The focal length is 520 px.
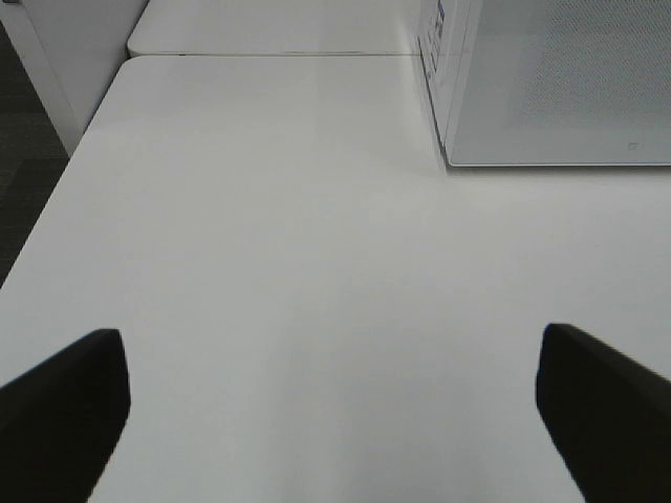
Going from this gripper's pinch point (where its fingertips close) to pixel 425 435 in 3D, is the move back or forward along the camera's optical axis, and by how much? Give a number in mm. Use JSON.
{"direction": "forward", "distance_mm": 219}

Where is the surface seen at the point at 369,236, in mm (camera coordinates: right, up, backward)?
(33, -7, -466)

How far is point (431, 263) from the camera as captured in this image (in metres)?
0.444

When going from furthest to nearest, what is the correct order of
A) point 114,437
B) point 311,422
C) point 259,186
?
1. point 259,186
2. point 311,422
3. point 114,437

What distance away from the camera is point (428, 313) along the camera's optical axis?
1.336ft

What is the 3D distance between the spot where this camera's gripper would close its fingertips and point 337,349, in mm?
270

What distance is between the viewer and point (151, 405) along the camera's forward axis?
1.163ft

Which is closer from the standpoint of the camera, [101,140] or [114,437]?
[114,437]

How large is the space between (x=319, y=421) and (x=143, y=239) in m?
0.231

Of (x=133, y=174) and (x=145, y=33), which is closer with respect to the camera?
(x=133, y=174)

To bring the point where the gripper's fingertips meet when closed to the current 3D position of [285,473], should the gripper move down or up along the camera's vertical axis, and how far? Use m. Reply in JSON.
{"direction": "down", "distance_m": 0.120}

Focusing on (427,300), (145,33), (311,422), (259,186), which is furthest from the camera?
(145,33)

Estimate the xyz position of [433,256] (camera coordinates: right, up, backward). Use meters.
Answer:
(0.087, -0.024, -0.449)

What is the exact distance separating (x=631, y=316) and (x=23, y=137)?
1.874 meters

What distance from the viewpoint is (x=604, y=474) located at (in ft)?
0.319

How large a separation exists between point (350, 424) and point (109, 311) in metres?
0.207

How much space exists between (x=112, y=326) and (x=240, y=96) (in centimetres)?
33.1

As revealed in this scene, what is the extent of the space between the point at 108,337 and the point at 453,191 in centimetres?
43.5

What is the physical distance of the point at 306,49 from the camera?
2.313ft

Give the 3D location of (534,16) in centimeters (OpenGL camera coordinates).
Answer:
(15.6, 16.5, -40.6)

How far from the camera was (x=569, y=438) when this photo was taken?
10.9 cm

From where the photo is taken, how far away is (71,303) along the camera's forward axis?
0.413 meters

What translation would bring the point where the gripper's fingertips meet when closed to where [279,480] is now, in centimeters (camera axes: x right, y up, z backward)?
(-3.3, -12.3, -20.0)

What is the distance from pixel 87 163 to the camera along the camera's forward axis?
53.7cm

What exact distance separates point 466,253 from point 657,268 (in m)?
0.159

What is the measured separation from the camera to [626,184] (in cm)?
51.4

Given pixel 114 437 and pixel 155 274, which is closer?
pixel 114 437
